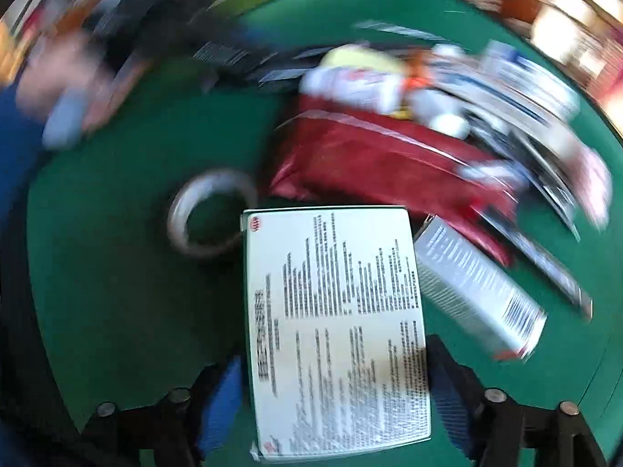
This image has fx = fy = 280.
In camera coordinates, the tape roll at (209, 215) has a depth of 17 cm.
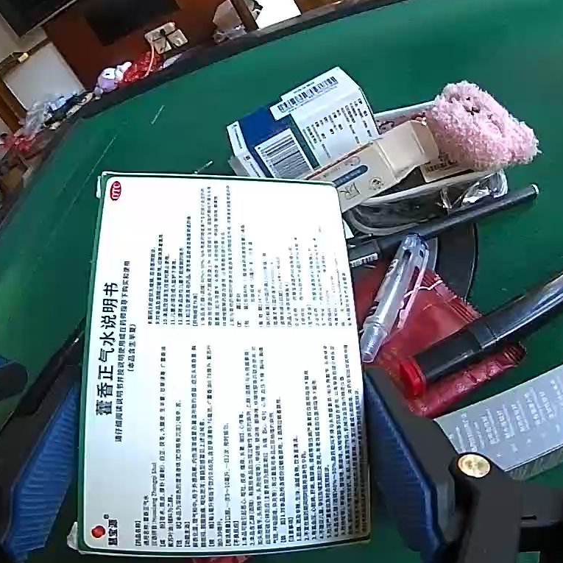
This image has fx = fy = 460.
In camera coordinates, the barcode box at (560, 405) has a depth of 11 cm.
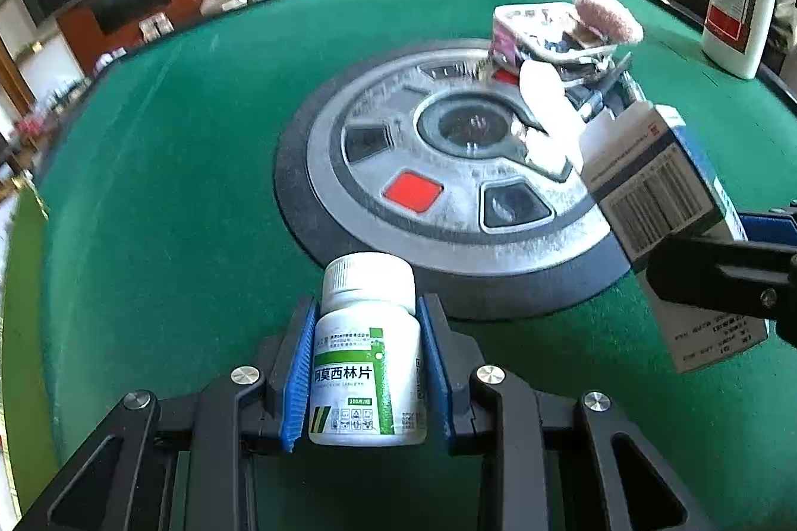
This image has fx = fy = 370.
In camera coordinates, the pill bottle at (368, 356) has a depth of 8 cm.
